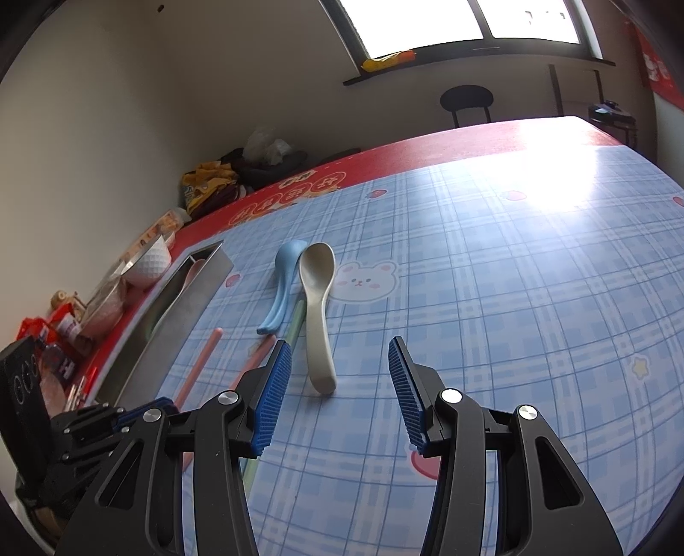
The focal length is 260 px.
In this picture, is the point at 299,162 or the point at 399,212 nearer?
the point at 399,212

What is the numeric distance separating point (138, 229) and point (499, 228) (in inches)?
43.83

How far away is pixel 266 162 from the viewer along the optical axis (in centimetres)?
107.7

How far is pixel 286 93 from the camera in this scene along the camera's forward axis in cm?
102.8

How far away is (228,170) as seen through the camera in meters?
1.00

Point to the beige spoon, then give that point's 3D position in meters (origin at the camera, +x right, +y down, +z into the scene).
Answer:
[316, 308], at (-0.015, 0.018, 0.192)

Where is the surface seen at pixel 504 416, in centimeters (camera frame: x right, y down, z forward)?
(5.5, 4.3, 6.6)

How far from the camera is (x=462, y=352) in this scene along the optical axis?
5.45 inches

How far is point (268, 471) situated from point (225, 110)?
1552 mm

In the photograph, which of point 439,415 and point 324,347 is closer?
point 439,415

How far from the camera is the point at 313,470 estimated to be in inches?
4.75

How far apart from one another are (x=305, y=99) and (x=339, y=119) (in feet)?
0.65

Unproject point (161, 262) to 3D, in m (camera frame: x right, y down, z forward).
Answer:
(-0.405, -0.050, 0.512)

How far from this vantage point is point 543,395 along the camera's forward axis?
96 mm

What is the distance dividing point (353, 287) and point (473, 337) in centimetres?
10.8

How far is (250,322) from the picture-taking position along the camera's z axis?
9.63 inches

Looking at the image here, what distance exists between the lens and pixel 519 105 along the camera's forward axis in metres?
0.80

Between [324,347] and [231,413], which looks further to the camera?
[324,347]
